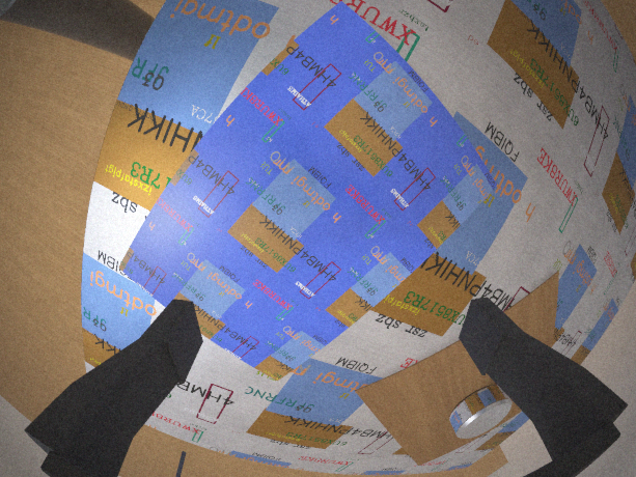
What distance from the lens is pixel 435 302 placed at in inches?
8.39

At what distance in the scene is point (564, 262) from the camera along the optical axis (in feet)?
0.71

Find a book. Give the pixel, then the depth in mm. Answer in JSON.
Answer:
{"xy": [309, 197], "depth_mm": 165}

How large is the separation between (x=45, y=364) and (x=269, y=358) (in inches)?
98.31

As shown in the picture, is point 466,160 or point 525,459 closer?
point 466,160

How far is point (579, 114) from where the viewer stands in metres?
0.16

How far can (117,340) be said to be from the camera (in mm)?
208

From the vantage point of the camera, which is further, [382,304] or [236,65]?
[382,304]

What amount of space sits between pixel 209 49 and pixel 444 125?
0.518 ft

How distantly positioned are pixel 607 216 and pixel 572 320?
15.3 cm

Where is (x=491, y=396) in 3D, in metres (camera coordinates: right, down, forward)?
(0.213, 0.194, 0.251)

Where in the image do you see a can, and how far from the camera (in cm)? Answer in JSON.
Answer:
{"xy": [479, 412], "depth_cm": 24.3}

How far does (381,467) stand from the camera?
0.34 m

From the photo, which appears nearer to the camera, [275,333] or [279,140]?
[279,140]

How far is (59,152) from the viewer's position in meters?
0.78

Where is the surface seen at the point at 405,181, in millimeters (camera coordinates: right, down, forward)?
(55, -36, 165)

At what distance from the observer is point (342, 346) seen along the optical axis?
222 mm

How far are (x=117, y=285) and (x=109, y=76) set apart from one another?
1052 mm

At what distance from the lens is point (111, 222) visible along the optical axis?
16.8cm
